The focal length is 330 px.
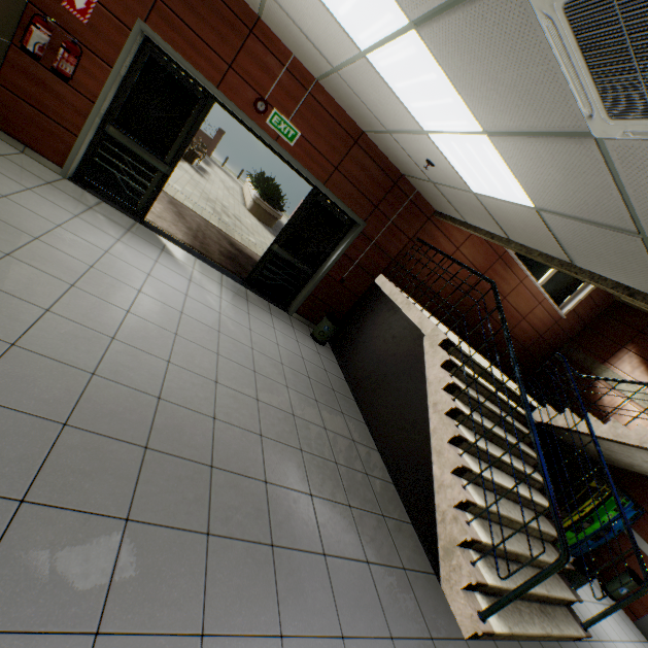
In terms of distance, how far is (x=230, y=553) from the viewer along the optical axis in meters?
2.09

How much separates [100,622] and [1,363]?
1603mm

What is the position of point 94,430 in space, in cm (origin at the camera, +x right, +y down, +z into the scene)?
(-148, 68, 212)

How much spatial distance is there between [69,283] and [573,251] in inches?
196

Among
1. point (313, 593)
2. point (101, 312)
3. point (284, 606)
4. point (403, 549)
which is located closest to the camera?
point (284, 606)

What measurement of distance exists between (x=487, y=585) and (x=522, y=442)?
9.45 ft

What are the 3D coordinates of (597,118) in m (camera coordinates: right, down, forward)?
(1.44, -1.08, 1.74)

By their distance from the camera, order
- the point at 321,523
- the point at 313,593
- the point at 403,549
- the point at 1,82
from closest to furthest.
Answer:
1. the point at 313,593
2. the point at 321,523
3. the point at 403,549
4. the point at 1,82

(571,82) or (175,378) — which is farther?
(175,378)

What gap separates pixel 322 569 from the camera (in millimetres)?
2470

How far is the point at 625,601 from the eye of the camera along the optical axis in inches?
157

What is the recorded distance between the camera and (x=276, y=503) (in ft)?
8.73

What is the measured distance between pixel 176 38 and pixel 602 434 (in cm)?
858

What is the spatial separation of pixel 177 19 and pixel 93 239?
298 centimetres

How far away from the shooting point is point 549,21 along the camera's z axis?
1478mm

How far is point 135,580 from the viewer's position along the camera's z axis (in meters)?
1.67

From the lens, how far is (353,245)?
619cm

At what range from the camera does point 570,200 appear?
2.68 metres

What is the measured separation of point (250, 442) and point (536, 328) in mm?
8313

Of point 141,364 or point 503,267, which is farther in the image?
point 503,267

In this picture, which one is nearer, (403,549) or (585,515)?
(403,549)

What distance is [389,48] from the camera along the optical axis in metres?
2.70

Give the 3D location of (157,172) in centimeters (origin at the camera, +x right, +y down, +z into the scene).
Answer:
(-259, -235, 509)
